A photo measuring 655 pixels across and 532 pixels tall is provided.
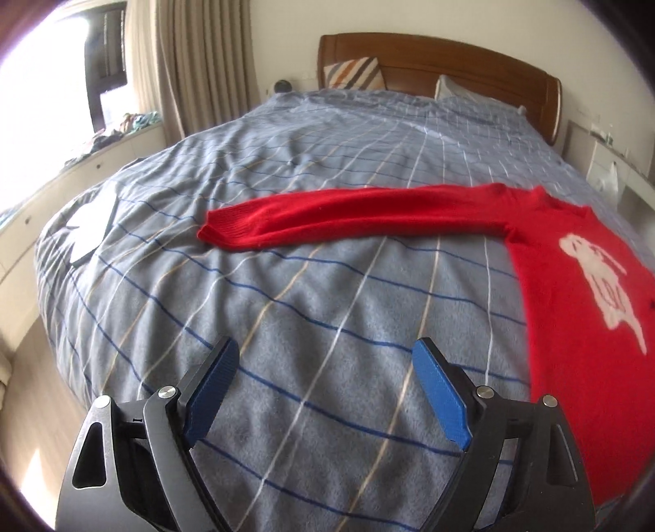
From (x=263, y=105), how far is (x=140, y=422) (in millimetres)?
1281

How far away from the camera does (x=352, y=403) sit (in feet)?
0.40

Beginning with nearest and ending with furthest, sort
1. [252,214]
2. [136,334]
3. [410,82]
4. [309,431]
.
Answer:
[309,431] → [136,334] → [252,214] → [410,82]

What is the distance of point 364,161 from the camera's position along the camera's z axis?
0.37 m

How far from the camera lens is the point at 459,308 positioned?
0.16m

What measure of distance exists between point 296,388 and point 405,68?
1.92 m

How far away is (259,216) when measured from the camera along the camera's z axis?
24.8 cm

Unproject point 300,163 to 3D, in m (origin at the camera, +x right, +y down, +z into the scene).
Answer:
(-0.037, -0.173, 0.376)

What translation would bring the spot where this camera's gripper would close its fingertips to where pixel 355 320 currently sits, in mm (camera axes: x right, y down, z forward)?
(20, -3, 29)

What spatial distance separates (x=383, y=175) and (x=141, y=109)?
7.233ft

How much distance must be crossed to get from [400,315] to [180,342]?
5.76 inches

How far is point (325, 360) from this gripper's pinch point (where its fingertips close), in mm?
20

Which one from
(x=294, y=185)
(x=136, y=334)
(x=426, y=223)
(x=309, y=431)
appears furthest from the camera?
(x=294, y=185)

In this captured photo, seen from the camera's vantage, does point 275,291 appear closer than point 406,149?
Yes

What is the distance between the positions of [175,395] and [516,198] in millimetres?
459

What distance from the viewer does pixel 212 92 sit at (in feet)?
4.92

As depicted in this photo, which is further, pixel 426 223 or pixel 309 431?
pixel 426 223

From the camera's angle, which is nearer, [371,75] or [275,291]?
[275,291]

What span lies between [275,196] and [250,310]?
0.513 ft

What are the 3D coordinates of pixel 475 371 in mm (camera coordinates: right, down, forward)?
(92, 61, 124)

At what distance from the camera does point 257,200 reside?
26.8 centimetres

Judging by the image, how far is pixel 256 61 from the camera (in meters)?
1.68

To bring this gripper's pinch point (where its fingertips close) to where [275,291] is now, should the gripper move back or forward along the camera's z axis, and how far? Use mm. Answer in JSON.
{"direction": "forward", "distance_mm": 47}

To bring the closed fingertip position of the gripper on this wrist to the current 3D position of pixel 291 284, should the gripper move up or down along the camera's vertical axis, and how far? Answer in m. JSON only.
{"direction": "up", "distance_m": 0.025}

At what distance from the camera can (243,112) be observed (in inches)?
75.04

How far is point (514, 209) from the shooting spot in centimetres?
26.9

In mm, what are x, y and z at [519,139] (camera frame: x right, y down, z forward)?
(909, -611, 782)
